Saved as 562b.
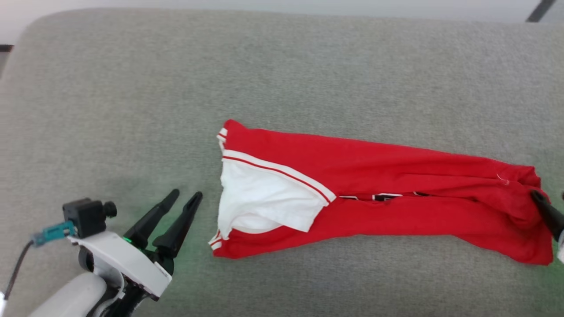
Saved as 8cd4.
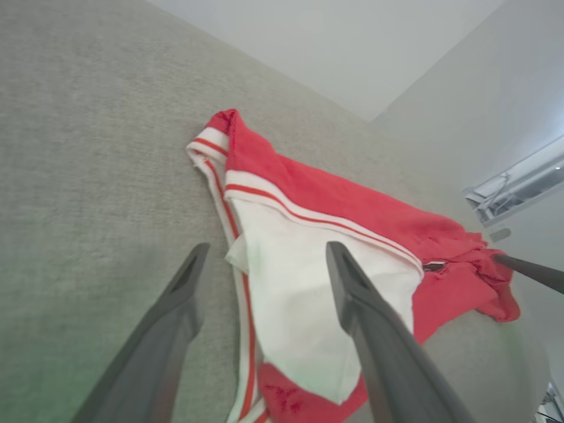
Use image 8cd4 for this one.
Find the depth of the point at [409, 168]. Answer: 399 mm
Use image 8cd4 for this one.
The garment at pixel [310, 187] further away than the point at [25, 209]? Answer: yes
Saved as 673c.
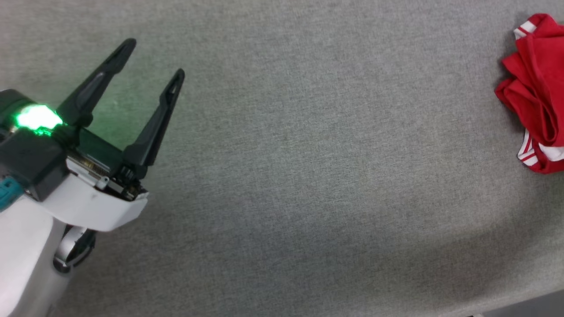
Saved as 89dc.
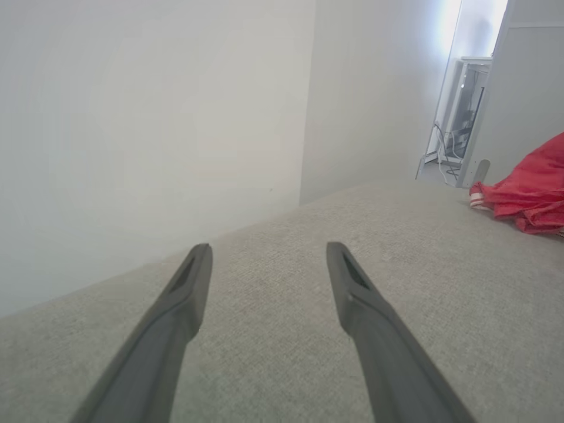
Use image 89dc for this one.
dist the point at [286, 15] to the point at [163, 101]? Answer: 278 mm
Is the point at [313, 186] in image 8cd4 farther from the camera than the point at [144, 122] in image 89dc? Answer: no
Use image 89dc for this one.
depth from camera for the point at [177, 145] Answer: 410 mm
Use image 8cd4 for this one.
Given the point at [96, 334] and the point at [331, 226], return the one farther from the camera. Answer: the point at [331, 226]
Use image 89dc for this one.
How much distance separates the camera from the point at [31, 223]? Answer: 308 mm
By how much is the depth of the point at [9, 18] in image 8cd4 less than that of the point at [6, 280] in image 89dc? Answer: 167 mm
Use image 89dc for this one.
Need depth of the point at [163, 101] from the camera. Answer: 373 mm
